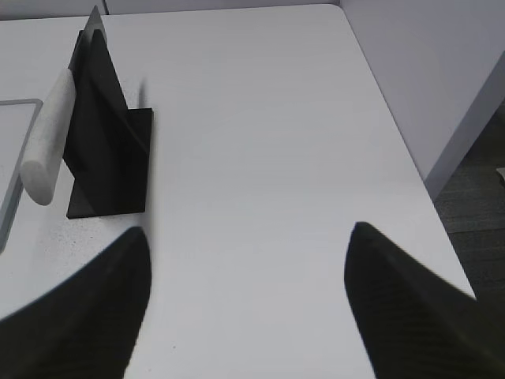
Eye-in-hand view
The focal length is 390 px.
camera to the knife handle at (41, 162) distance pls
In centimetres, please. 25.9 cm
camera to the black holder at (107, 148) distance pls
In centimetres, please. 39.2 cm
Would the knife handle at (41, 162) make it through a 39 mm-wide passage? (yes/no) yes
